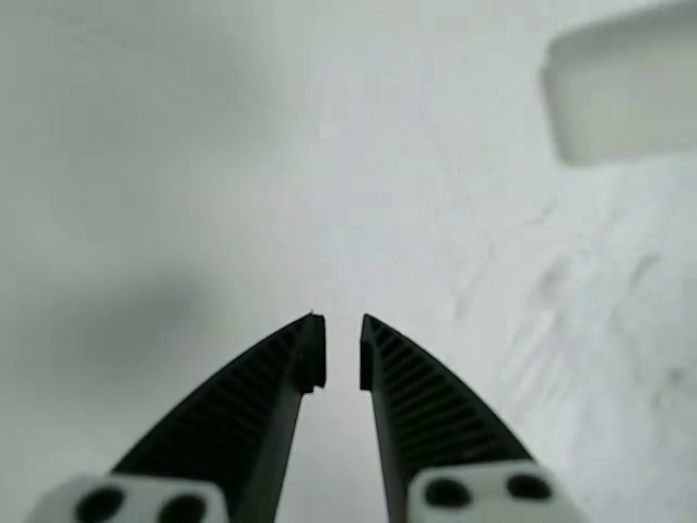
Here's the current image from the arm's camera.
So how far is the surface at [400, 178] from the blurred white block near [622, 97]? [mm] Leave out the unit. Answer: 82
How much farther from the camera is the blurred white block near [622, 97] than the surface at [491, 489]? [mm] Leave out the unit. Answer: 100
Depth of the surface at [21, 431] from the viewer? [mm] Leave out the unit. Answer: 224
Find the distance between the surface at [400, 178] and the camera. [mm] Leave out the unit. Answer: 187
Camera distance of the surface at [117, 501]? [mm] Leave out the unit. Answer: 72
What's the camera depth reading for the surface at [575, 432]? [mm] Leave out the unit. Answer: 204
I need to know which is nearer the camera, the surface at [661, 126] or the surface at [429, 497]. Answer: surface at [429, 497]
